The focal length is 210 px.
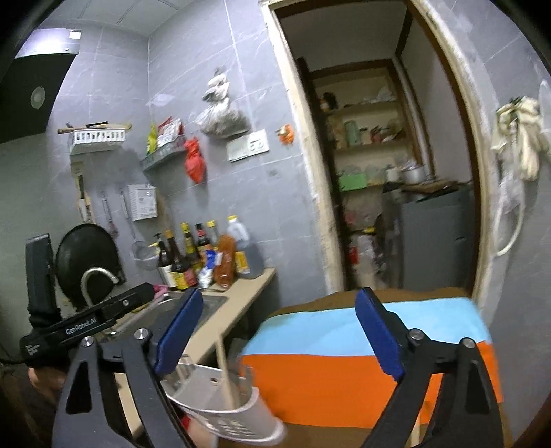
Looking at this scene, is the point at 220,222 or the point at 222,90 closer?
the point at 222,90

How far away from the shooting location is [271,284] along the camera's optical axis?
905mm

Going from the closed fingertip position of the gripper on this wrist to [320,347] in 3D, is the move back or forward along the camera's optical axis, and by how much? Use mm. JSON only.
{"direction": "forward", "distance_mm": 249}

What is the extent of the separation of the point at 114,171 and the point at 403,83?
2221 millimetres

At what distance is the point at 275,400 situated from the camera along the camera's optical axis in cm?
28.0

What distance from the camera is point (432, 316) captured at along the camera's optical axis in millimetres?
344

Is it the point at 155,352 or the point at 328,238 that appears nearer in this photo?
the point at 155,352

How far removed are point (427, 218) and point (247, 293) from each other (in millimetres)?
955

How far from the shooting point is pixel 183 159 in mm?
880

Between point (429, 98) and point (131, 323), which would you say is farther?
point (429, 98)

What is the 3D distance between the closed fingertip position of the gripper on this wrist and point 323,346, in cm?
33.1

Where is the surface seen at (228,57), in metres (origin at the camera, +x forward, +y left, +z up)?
(0.664, 0.210, 0.753)

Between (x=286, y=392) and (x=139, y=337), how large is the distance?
13.21 inches

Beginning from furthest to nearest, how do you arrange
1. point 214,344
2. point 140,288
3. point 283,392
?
point 214,344, point 283,392, point 140,288

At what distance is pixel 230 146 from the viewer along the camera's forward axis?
0.774 m

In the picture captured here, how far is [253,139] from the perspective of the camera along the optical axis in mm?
739

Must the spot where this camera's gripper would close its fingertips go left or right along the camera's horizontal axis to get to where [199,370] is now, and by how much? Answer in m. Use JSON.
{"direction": "left", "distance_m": 0.121}

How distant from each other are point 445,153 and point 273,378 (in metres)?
1.634

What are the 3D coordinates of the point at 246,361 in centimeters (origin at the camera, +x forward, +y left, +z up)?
(38.7, 6.6, -27.4)

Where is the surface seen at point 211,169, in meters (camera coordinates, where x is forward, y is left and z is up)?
(0.844, 0.278, 0.268)

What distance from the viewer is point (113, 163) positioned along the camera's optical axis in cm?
70.4

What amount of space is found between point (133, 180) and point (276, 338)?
2.991ft

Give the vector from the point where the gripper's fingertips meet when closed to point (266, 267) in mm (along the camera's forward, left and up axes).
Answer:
(759, 46, -113)

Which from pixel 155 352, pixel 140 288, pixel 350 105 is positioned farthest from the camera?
pixel 350 105

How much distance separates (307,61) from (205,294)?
6.923ft

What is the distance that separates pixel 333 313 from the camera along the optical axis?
18.67 inches

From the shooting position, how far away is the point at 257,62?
64.0 centimetres
